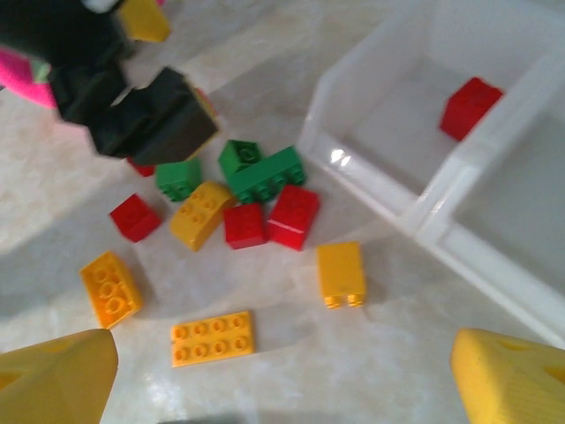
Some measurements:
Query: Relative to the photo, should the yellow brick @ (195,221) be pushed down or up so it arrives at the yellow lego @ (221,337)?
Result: Down
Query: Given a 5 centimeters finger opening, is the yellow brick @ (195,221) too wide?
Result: Nope
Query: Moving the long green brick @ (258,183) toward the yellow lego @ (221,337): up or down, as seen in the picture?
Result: Down
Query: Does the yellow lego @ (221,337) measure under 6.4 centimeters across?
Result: Yep
